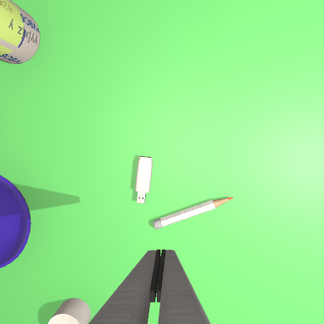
camera depth of the cap located at (72,312) ... 0.270 meters
camera depth of the pencil located at (189,212) ... 0.259 meters
camera depth of the plug located at (143,177) ... 0.259 meters
camera depth of the spot at (28,310) ... 0.299 meters
